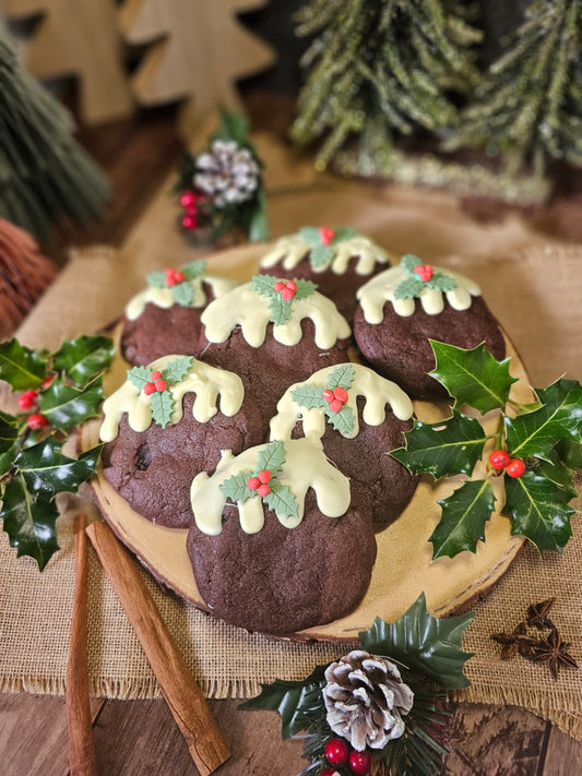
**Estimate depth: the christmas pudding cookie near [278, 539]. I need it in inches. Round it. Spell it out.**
Seventeen inches

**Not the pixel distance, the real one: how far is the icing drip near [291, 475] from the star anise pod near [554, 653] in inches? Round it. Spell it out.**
Six inches

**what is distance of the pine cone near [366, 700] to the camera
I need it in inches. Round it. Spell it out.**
Sixteen inches

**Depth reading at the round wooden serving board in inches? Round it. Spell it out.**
Eighteen inches

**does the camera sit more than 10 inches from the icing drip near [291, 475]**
Yes

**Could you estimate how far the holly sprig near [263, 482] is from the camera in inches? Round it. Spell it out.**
Seventeen inches

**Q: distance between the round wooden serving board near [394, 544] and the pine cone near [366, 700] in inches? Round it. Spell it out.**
Three inches

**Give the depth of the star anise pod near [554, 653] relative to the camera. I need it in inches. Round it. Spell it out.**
Eighteen inches

